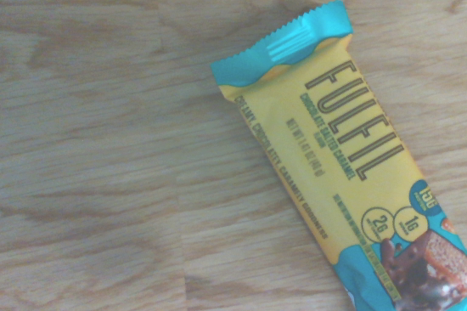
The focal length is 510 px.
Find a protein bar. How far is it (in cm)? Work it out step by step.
Location: (367, 183)
Endpoints: (310, 229), (417, 167)
Span in the image = sqrt((417 - 310)**2 + (229 - 167)**2) = 124 px
Physical span ~ 4.5 cm
Distance = focal length * physical span / span in the image = 510 * 4.5 / 124 = 18.5 cm
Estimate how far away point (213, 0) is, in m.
0.219
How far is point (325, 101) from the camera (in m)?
0.187
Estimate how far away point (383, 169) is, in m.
0.184
